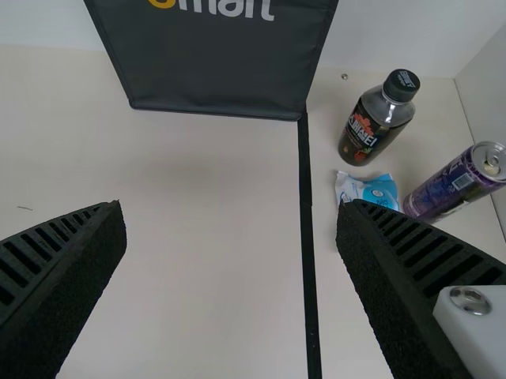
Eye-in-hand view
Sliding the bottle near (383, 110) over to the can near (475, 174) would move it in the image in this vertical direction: down.
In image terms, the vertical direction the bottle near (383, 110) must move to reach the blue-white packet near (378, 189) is down.
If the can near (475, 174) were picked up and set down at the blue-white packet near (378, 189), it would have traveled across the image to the left.
